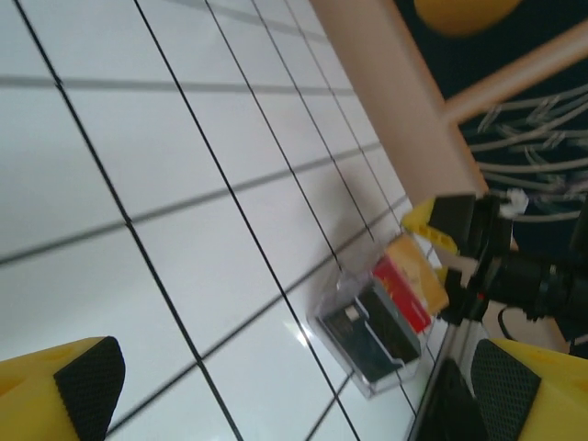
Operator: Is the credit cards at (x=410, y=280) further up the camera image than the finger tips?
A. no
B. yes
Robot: B. yes
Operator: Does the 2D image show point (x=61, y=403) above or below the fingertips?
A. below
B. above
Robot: A. below
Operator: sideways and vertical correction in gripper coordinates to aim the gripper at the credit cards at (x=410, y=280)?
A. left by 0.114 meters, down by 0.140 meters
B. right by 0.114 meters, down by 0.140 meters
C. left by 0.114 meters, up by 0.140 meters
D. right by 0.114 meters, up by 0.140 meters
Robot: B. right by 0.114 meters, down by 0.140 meters
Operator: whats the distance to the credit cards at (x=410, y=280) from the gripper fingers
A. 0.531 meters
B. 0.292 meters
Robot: B. 0.292 meters
